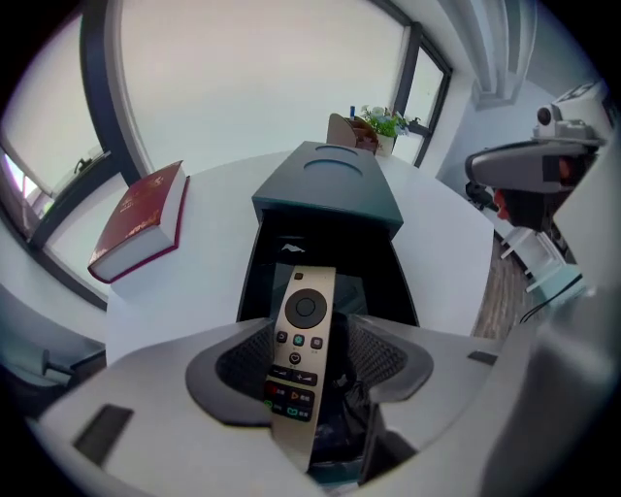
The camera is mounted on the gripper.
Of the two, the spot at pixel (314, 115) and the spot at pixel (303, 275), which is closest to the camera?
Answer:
The spot at pixel (303, 275)
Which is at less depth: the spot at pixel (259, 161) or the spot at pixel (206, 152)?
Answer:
The spot at pixel (259, 161)
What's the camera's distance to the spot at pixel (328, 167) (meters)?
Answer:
0.189 m
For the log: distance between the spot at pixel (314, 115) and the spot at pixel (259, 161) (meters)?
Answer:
0.590 m
